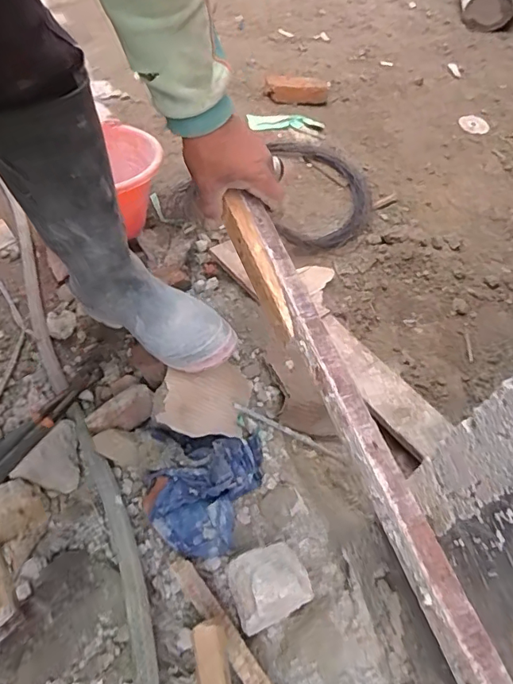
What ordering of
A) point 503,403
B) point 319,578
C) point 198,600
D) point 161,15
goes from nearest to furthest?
point 503,403
point 161,15
point 198,600
point 319,578

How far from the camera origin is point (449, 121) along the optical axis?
1362 millimetres

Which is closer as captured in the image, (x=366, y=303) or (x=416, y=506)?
(x=416, y=506)

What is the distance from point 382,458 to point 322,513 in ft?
0.882

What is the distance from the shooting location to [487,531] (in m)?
0.315

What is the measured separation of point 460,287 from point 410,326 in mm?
158

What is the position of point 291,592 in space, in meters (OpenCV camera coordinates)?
(0.031, 0.228, 0.500)

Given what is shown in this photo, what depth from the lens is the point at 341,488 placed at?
73.3cm

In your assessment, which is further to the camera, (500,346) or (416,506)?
(500,346)

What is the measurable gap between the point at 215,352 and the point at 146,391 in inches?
4.74

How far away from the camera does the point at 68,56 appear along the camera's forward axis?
423 mm

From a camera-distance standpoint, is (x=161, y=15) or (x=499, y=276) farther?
(x=499, y=276)

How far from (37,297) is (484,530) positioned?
28.31 inches

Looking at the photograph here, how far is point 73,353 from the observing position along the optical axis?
76.3 cm

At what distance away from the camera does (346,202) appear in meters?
1.078

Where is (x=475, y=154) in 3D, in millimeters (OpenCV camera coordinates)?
(579, -502, 1290)

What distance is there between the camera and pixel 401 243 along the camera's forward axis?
100.9 cm

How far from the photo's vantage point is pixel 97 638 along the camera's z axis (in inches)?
19.71

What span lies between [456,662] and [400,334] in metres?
0.633

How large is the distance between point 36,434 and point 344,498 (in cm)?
41.6

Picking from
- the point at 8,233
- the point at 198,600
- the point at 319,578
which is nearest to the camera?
the point at 198,600

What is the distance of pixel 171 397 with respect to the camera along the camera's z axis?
2.111 ft

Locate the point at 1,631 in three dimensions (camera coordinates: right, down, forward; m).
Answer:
(-0.186, 0.206, 0.383)
